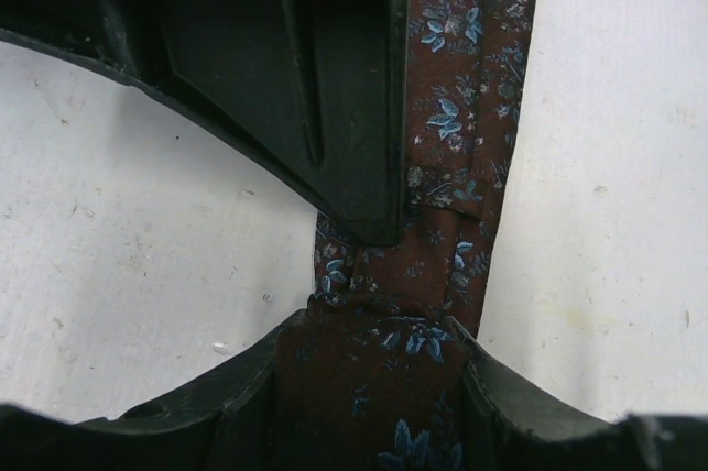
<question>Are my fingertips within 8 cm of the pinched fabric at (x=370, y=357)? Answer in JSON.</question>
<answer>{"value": true}</answer>
